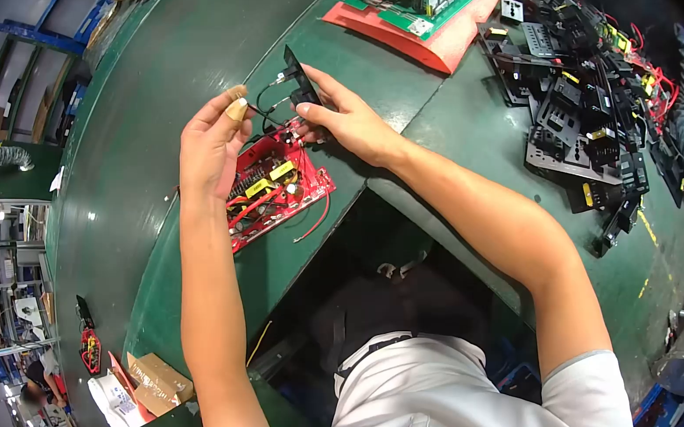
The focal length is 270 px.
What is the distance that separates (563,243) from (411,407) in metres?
0.244

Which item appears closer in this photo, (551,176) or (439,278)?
(551,176)

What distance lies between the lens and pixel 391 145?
0.279 m

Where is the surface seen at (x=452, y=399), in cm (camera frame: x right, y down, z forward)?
(12.1, 19.3, 21.6)

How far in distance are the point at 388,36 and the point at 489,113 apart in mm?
187

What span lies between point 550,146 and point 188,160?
1.387 ft

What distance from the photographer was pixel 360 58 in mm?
354

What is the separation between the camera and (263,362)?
57.4 cm

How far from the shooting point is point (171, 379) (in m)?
0.393

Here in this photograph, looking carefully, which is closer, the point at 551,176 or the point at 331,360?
the point at 551,176

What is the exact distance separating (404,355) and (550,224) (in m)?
0.286

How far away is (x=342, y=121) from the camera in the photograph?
0.274 meters

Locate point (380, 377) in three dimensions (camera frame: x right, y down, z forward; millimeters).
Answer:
(62, 248, 352)

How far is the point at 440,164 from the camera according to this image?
0.859 ft

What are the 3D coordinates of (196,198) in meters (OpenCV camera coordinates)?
(-0.148, -0.018, 0.246)

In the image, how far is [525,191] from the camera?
287 millimetres

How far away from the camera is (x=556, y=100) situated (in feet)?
0.752

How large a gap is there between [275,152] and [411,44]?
0.261 metres

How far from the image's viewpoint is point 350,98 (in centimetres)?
28.6

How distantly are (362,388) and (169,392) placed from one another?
38.6cm
